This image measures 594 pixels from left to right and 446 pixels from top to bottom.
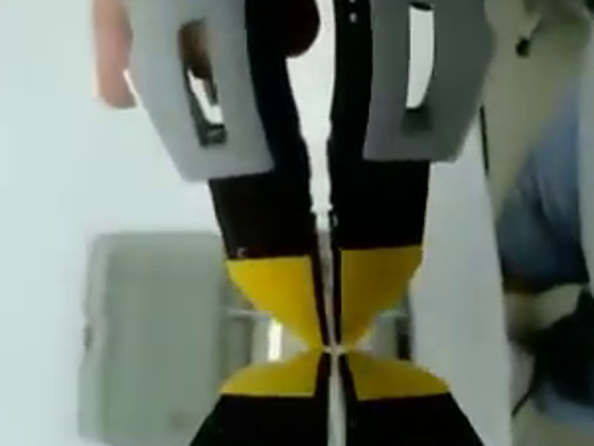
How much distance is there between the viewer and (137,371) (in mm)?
287

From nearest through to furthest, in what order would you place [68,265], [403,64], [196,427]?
1. [403,64]
2. [196,427]
3. [68,265]

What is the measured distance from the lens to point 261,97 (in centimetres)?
8.0

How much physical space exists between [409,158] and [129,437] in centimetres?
28.8

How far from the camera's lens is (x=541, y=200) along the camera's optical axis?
0.381 m

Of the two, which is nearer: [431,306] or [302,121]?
[431,306]

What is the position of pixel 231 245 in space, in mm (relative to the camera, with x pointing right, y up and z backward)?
(-16, -6, -103)

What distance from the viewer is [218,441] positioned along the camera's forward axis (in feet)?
0.233

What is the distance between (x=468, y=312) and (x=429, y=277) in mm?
41

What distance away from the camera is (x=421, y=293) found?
298mm

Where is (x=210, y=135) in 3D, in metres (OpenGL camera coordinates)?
(-0.018, 0.018, -0.086)

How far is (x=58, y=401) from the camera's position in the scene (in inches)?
11.71

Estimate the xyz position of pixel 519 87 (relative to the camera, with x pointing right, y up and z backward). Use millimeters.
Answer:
(726, 427, -1179)

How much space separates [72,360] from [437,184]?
0.339m

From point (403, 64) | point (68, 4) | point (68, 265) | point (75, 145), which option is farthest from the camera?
point (68, 4)

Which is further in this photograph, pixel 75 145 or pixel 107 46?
pixel 75 145

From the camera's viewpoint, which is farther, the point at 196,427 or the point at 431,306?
the point at 431,306

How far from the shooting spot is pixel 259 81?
0.078 metres

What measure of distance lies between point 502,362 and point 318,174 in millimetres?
206

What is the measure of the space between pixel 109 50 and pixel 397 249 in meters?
0.082

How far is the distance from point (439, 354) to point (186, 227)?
0.714ft

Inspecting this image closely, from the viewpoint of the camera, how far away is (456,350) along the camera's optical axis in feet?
0.922

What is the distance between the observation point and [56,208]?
0.355 m
